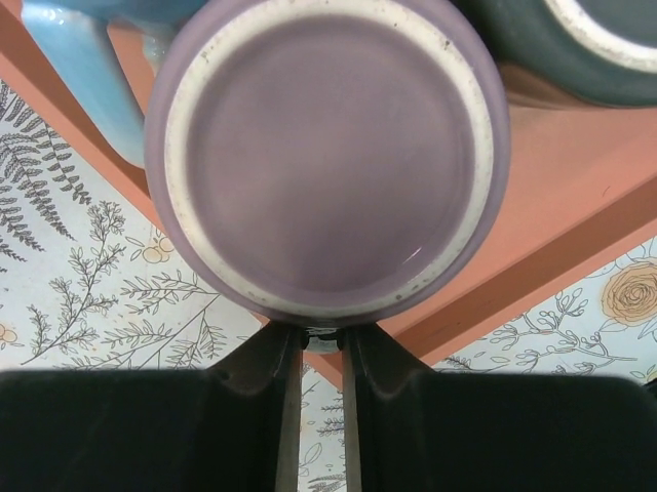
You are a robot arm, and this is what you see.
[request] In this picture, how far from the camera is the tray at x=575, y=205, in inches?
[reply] approx. 7.1in
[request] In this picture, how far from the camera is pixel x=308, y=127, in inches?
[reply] approx. 3.3in
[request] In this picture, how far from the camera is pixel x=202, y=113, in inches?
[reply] approx. 3.2in
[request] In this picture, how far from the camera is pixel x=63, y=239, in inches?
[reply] approx. 7.9in
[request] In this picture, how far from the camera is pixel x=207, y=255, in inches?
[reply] approx. 3.7in
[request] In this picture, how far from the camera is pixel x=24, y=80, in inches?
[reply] approx. 5.4in
